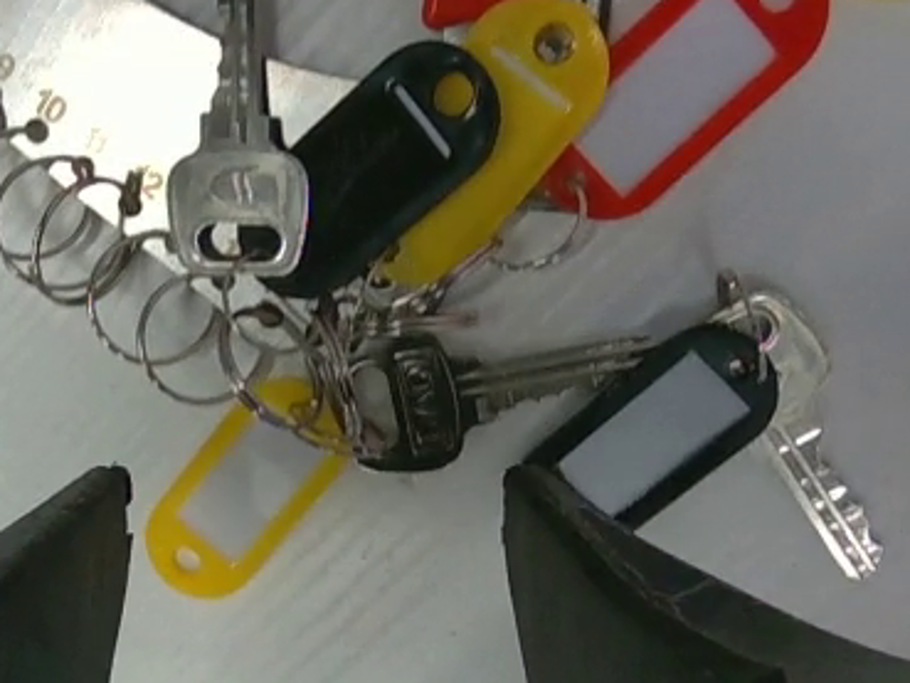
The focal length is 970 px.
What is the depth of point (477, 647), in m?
0.176
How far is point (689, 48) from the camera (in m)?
0.143
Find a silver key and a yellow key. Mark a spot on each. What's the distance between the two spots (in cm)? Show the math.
Silver key: pixel (237, 193), depth ≈ 15.2 cm
Yellow key: pixel (255, 477), depth ≈ 17.4 cm
Offset across the image ≈ 4.7 cm
Depth offset = 17.4 - 15.2 = 2.2 cm
Total distance = √(offset across the image² + depth offset²) = √(4.7² + 2.2²) = 5.2 cm
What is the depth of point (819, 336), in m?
0.151
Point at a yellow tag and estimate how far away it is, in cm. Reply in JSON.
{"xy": [538, 45], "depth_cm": 14.1}
